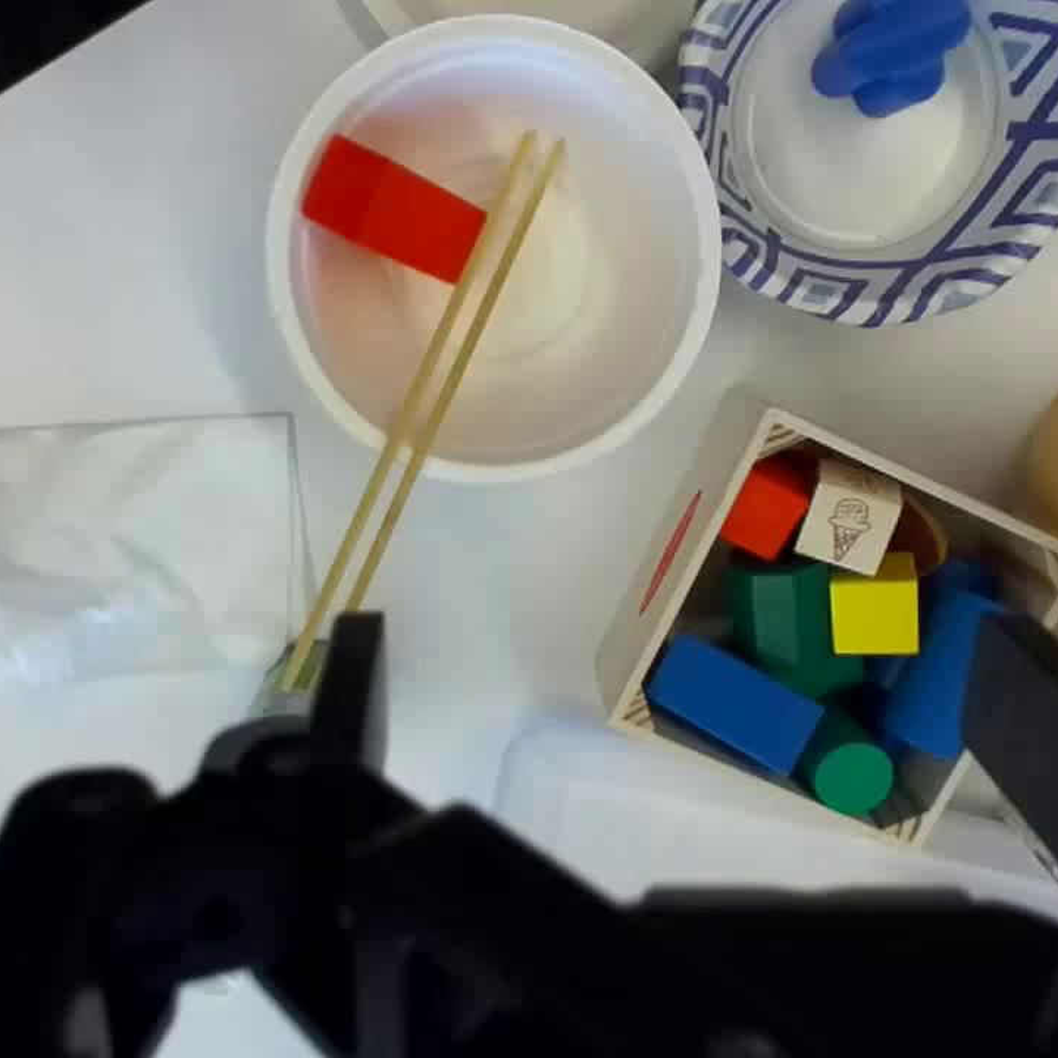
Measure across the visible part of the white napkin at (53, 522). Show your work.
True size ~ 11.1 cm
Endpoints: (46, 428), (67, 680)
Size in pixels = sqrt((67 - 46)**2 + (680 - 428)**2) = 253 px
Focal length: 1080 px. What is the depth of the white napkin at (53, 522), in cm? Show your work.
Distance from the camera = focal length * true size / size in pixels = 1080 * 11.1 / 253 = 47.4 cm
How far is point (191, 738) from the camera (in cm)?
48.1
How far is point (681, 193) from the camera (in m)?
0.360
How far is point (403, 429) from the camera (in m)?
0.385
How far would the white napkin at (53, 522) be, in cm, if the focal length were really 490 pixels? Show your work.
Distance from the camera = focal length * true size / size in pixels = 490 * 11.1 / 253 = 21.5 cm
